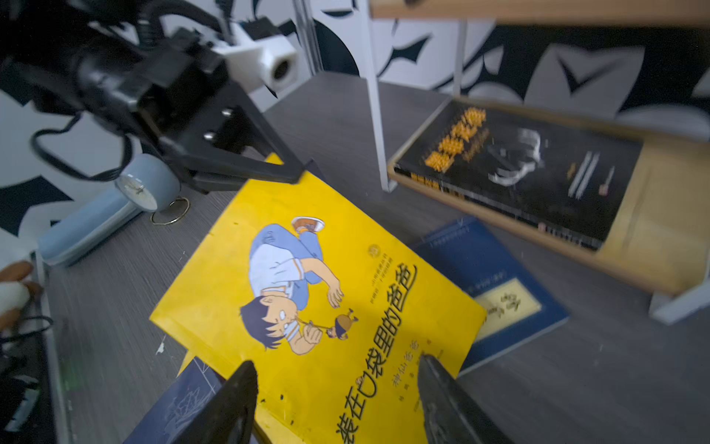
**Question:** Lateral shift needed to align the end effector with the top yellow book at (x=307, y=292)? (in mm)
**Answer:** left by 25 mm

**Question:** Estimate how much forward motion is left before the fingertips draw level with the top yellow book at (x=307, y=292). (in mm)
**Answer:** 71 mm

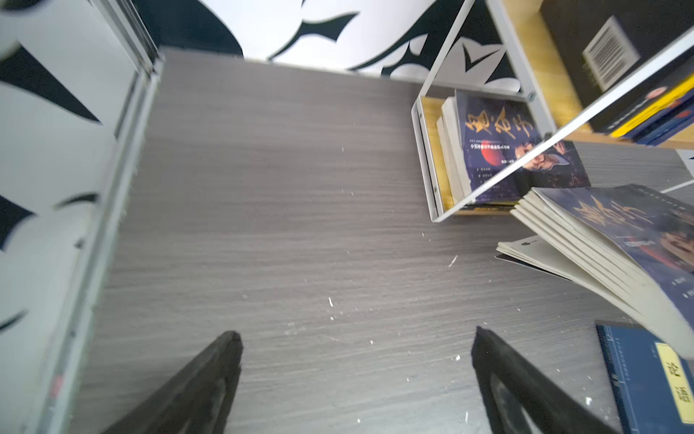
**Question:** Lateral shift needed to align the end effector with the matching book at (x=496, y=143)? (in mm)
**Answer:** right by 197 mm

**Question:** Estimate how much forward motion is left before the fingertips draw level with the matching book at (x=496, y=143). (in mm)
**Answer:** 275 mm

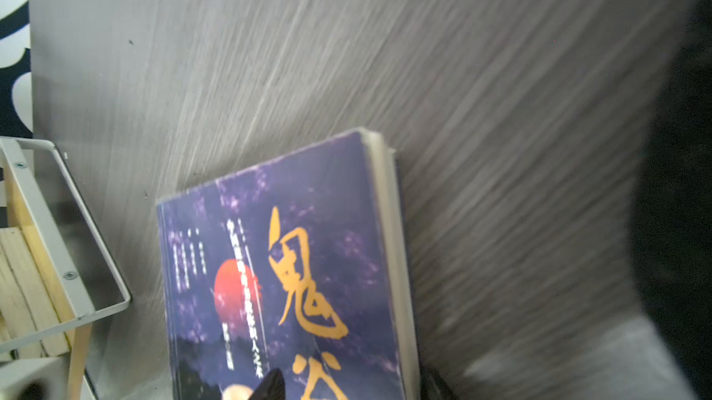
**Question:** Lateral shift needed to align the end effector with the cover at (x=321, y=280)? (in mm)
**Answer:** left by 12 mm

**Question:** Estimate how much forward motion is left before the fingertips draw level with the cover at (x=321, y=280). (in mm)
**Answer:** 7 mm

